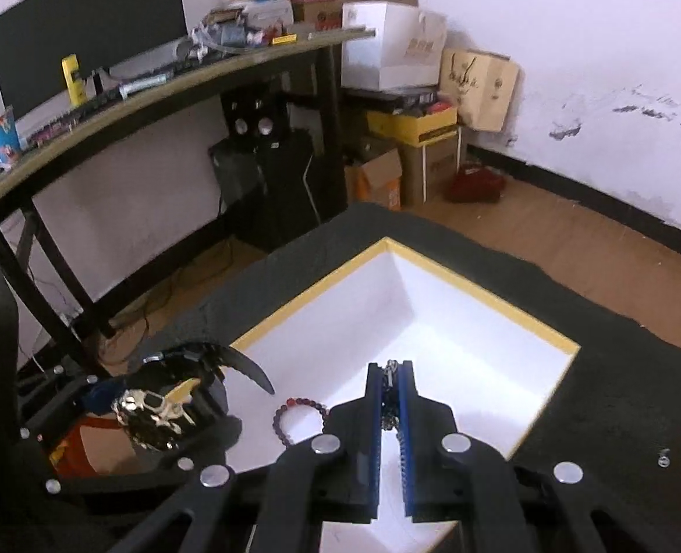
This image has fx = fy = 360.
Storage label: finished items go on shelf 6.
> Given the black mat located at (651,418) and the cluttered desk located at (127,99), return the one closer to the camera.
The black mat.
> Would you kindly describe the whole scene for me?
A black gripper is reaching over an open white box with yellow edges, which sits on a dark cloth. Another dark mechanical arm is at the left, holding a shiny gold and black item. Behind them are a cluttered desk and a corner stacked with boxes.
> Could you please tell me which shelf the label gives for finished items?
The label says finished items go on shelf 6.
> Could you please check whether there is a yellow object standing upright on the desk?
Yes, a yellow object is standing upright on the desk.
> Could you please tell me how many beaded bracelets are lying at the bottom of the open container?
Just one.
